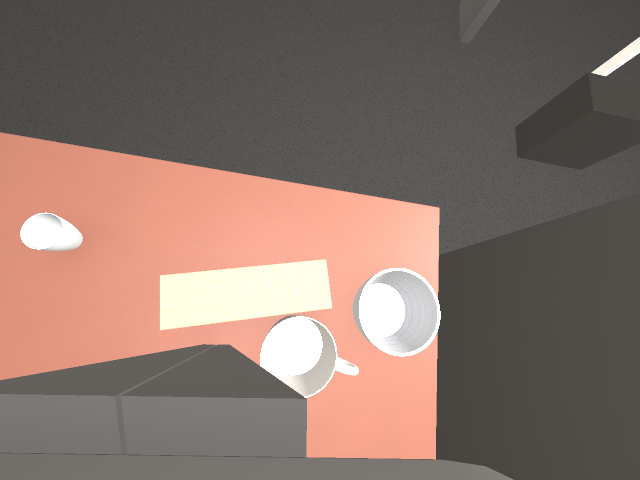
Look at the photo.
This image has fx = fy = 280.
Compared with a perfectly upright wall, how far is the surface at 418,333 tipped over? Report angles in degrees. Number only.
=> 8
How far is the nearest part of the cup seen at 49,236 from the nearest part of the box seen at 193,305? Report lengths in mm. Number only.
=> 155
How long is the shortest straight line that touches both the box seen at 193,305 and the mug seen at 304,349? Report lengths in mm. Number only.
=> 5
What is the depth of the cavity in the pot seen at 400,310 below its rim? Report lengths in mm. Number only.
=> 74
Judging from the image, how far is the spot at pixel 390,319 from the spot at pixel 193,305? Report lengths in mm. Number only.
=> 286
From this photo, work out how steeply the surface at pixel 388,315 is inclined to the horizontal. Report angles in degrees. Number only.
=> 0
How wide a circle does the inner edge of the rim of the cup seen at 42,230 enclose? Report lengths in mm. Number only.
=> 45
